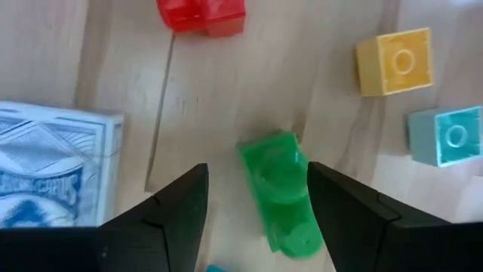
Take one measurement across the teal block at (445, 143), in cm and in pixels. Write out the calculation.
Physical span ≈ 3.4 cm
Edge pixels: (443, 109), (447, 165)
Span in the image = sqrt((447 - 443)^2 + (165 - 109)^2) = 56 px
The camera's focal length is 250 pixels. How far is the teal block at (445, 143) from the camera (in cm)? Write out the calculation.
Distance from the camera = focal length * physical span / span in the image = 250 * 3.4 / 56 = 15.2 cm
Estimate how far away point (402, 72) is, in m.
0.135
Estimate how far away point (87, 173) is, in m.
0.117
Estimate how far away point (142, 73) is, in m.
0.133
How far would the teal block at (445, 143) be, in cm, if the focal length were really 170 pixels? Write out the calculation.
Distance from the camera = focal length * physical span / span in the image = 170 * 3.4 / 56 = 10.3 cm
